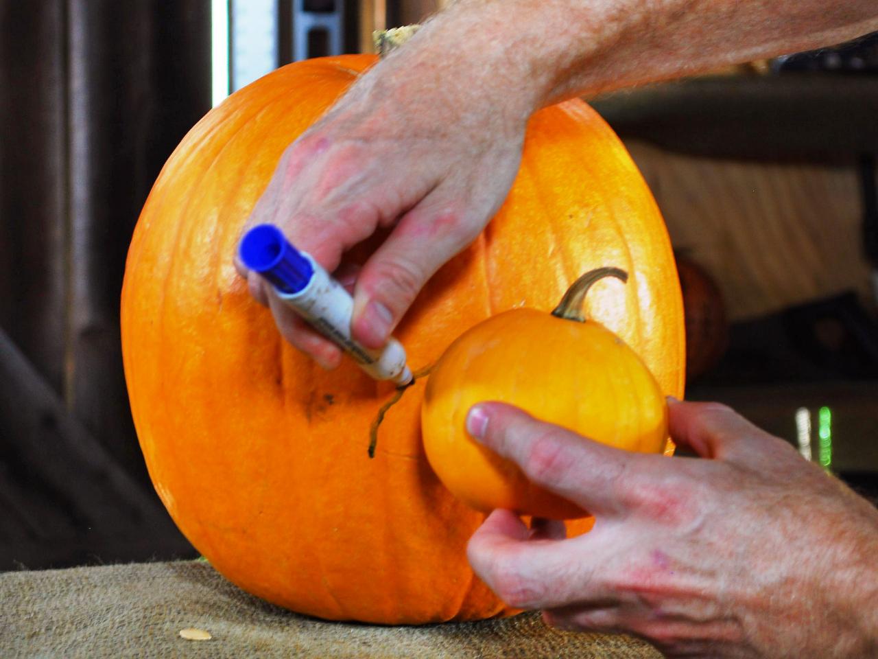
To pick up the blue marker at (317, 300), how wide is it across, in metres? 0.020 m
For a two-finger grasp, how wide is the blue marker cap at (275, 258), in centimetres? 1.7 cm
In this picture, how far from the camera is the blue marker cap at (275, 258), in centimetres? 58.3 cm
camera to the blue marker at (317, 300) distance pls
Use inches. 23.9 in
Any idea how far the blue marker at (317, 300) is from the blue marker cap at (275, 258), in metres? 0.033 m
